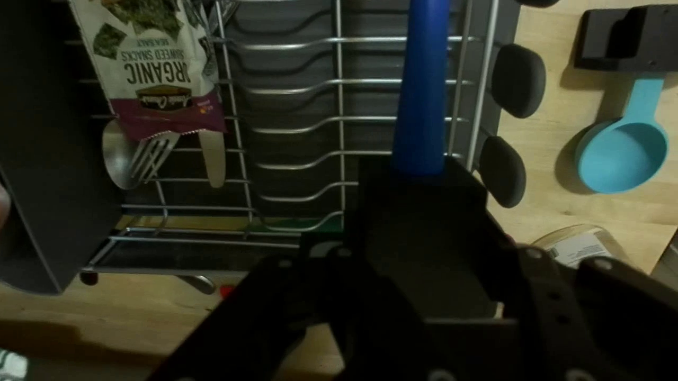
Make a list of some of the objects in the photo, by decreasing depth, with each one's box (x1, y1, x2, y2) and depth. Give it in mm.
1. jar with white label: [533, 224, 635, 268], 386 mm
2. teal measuring scoop: [575, 77, 668, 194], 357 mm
3. butter knife: [198, 130, 226, 188], 336 mm
4. metal fork: [130, 132, 181, 184], 333 mm
5. metal spoon: [102, 120, 140, 190], 331 mm
6. metal dish rack: [83, 0, 519, 275], 325 mm
7. dark gray utensil holder: [0, 1, 121, 294], 303 mm
8. seaweed snack packet: [69, 0, 225, 140], 270 mm

